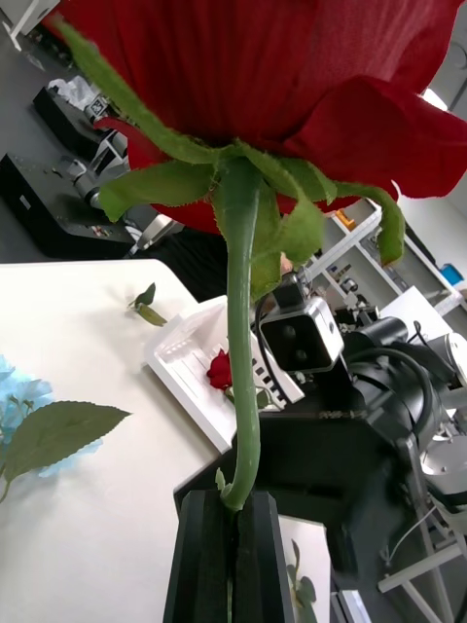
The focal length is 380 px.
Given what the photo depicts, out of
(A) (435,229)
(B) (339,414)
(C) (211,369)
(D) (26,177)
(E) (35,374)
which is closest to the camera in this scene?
(B) (339,414)

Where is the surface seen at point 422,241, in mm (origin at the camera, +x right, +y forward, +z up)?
(2401, 4764, 879)

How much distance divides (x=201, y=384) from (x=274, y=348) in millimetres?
518

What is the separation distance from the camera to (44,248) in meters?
1.998

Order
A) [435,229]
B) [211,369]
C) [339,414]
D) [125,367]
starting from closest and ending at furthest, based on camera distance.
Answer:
1. [339,414]
2. [125,367]
3. [211,369]
4. [435,229]

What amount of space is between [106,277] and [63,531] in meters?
0.497

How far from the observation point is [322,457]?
21.7cm

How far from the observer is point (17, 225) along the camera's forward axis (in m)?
2.011

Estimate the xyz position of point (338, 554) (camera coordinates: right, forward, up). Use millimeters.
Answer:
(53, 187, -120)

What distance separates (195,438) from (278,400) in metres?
0.275

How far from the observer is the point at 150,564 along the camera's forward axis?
1.357 feet

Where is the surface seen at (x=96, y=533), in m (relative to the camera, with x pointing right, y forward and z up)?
(-0.139, 0.390, -0.230)

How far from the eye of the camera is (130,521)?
0.431 m

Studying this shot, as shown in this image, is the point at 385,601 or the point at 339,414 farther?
the point at 385,601

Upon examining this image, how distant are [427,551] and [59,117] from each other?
182.04 inches

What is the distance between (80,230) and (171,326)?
1681mm

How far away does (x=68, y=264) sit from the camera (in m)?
0.691

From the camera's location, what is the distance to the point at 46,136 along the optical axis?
3024 millimetres

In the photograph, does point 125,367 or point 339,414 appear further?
point 125,367

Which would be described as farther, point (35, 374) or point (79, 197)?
point (79, 197)

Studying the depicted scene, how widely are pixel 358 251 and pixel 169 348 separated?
469.0 cm

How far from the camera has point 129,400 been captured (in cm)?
56.9

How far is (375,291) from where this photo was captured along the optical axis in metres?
4.896
